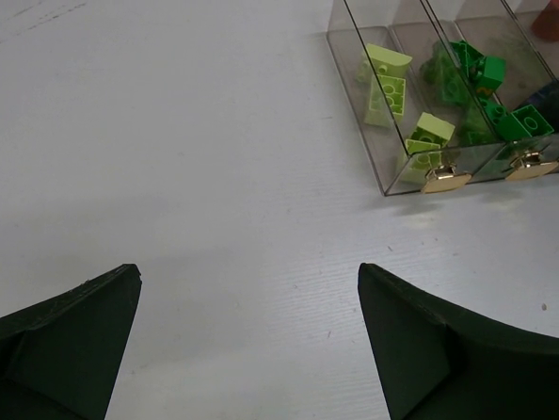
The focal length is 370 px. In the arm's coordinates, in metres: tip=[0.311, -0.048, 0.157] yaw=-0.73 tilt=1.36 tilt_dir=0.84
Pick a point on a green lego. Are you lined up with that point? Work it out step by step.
Green lego: at (432, 129)
Where the gripper would land if lowered vertically: (248, 340)
Error right in the picture: about 0.163 m
Error up in the picture: about 0.178 m
Picture right, in the arm's axes = (cos(yaw), sin(yaw)) = (cos(-0.73), sin(-0.73)) = (0.745, -0.667)
Picture up, in the arm's axes = (-sin(yaw), cos(yaw)) = (0.667, 0.745)
Move = error right * picture right + error up * picture up = 0.163 * (0.745, -0.667) + 0.178 * (0.667, 0.745) = (0.240, 0.024) m
New position = tip + move = (0.311, -0.048) + (0.240, 0.024) = (0.551, -0.024) m
Distance to move = sqrt(0.240^2 + 0.024^2) = 0.241 m
Lined up (within 0.02 m)? 0.241 >= 0.02, so no
